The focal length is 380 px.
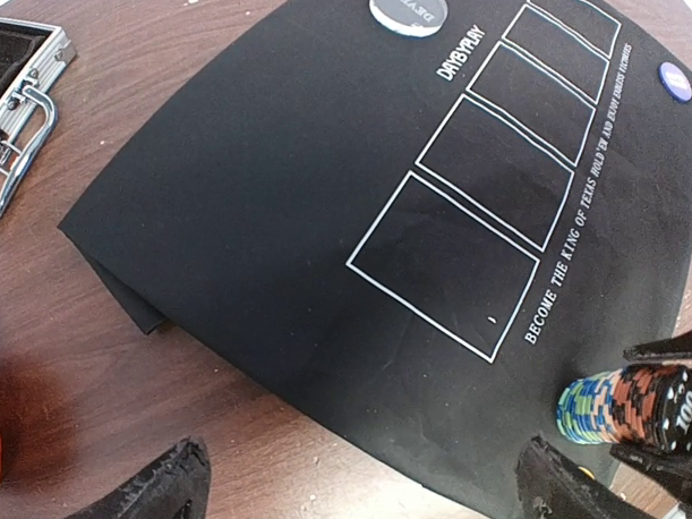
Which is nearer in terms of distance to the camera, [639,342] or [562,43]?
[639,342]

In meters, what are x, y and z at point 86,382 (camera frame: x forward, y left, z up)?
(0.175, 0.148, -0.068)

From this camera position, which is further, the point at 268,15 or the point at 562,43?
the point at 562,43

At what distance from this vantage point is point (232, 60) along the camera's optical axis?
0.220m

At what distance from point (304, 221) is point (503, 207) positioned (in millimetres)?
119

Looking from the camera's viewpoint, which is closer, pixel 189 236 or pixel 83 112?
pixel 189 236

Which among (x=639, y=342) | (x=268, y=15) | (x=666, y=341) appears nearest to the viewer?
(x=666, y=341)

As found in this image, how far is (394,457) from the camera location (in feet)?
0.559

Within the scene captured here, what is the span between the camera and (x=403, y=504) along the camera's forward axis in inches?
6.82

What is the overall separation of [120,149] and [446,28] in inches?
9.67

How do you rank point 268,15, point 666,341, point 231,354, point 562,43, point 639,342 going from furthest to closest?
point 562,43 → point 268,15 → point 639,342 → point 231,354 → point 666,341

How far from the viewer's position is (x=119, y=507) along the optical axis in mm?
55

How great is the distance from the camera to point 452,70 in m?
0.241

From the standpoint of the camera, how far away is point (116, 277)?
0.577 ft

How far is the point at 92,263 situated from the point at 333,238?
0.136 metres

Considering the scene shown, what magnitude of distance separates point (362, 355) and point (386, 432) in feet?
0.134

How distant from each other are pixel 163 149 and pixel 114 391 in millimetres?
139

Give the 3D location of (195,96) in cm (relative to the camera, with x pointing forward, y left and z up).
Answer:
(20.9, 9.4, 10.1)

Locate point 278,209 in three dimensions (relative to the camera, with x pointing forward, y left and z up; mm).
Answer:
(198, 36, 27)

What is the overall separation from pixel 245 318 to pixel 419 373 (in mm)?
91

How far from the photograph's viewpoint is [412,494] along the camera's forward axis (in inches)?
6.89

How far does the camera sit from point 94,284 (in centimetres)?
18.9

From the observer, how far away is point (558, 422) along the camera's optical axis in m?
0.186
